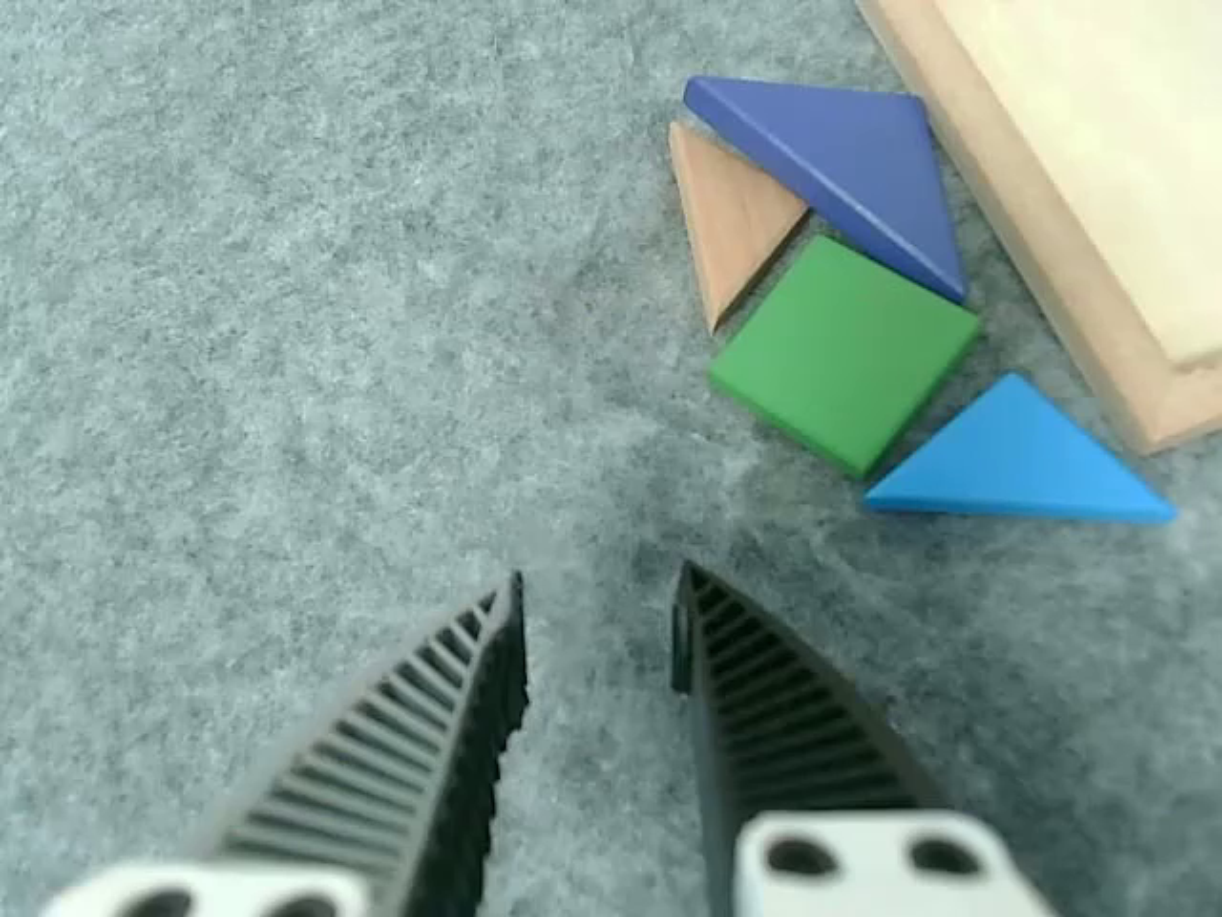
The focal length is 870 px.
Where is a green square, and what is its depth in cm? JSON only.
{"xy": [844, 350], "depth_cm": 14.9}
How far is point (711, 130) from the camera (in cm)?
17.8
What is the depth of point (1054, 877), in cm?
12.7
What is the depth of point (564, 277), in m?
0.176
